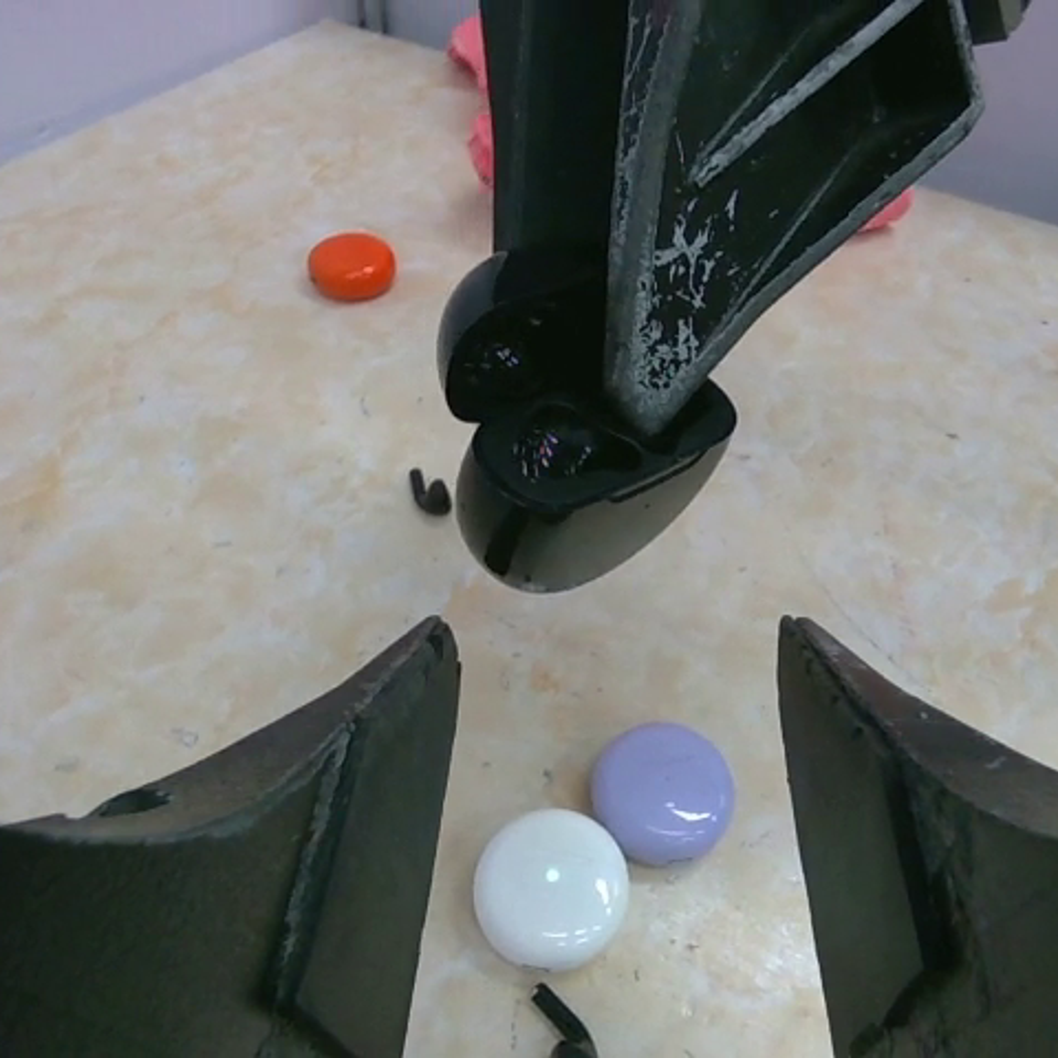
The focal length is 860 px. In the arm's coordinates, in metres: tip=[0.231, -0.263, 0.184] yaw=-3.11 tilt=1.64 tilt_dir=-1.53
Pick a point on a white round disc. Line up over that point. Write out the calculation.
White round disc: at (549, 876)
Going straight down, the gripper lands at: (618, 641)
Gap right in the picture ≈ -0.016 m
Gap up in the picture ≈ 0.019 m (measured in the arm's xy plane; from this camera angle, the point appears below the landing spot)
Picture right, in the arm's axes = (cos(yaw), sin(yaw)) = (cos(-3.11), sin(-3.11)) = (-1.000, -0.032)
Picture up, in the arm's axes = (-sin(yaw), cos(yaw)) = (0.032, -1.000)
Move = gap right · picture right + gap up · picture up = -0.016 · (-1.000, -0.032) + 0.019 · (0.032, -1.000) = (0.017, -0.018) m
New position = tip + move = (0.231, -0.263) + (0.017, -0.018) = (0.248, -0.281) m
Distance to move = √(0.017² + (-0.018)²) = 0.025 m
Lined up before the move (within 0.02 m)? 0.025 ≥ 0.02, so no
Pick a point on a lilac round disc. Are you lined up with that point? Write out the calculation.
Lilac round disc: at (662, 783)
Going straight down, the gripper lands at: (618, 641)
Gap right in the picture ≈ 0.020 m
Gap up in the picture ≈ 0.052 m (measured in the arm's xy plane; from this camera angle, the point appears below the landing spot)
Picture right, in the arm's axes = (cos(yaw), sin(yaw)) = (cos(-3.11), sin(-3.11)) = (-1.000, -0.032)
Picture up, in the arm's axes = (-sin(yaw), cos(yaw)) = (0.032, -1.000)
Move = gap right · picture right + gap up · picture up = 0.020 · (-1.000, -0.032) + 0.052 · (0.032, -1.000) = (-0.018, -0.053) m
New position = tip + move = (0.231, -0.263) + (-0.018, -0.053) = (0.213, -0.316) m
Distance to move = √((-0.018)² + (-0.053)²) = 0.056 m
Lined up (within 0.02 m)? 0.056 ≥ 0.02, so no
